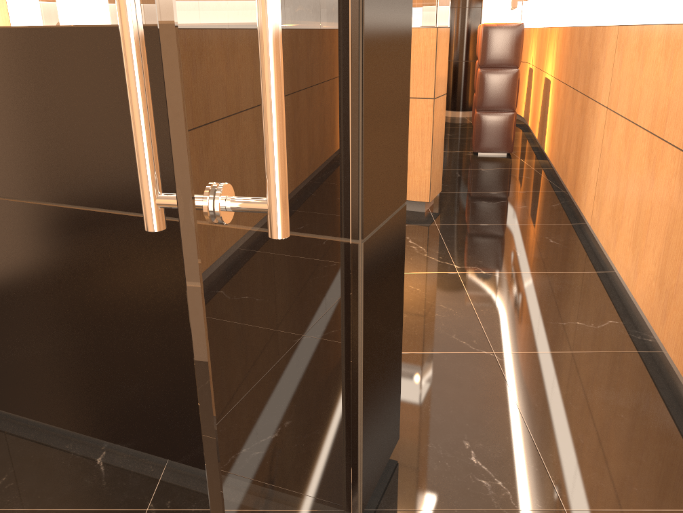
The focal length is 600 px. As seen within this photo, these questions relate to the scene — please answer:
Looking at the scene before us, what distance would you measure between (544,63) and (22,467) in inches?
281

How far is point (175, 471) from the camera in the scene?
82.4 inches

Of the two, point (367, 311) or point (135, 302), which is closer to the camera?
point (367, 311)

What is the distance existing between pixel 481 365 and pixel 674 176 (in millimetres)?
1202

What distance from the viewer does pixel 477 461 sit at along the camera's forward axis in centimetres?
213

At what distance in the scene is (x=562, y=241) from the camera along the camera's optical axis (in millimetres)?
4311

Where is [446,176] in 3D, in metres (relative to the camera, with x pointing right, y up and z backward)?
(1.10, 0.84, -6.28)

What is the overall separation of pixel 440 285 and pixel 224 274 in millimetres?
2993

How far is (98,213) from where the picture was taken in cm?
182

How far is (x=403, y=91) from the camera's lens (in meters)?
1.68

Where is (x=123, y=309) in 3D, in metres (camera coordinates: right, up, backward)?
(-0.69, -0.17, -1.91)

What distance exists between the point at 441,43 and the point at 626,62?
1.47 metres

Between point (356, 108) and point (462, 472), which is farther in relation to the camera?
point (462, 472)

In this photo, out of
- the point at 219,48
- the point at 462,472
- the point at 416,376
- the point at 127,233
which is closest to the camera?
the point at 219,48

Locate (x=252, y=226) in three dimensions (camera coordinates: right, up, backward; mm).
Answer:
(-116, 38, -783)

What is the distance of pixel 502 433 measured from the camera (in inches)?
89.7

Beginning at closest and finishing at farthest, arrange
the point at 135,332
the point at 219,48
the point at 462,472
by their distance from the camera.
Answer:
1. the point at 219,48
2. the point at 135,332
3. the point at 462,472

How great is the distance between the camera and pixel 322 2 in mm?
1075

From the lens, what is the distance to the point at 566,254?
4.08 metres

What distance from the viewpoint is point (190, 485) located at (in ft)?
6.66

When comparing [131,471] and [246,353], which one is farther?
[131,471]

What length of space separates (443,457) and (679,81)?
1.96m

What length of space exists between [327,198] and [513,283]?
2.64m
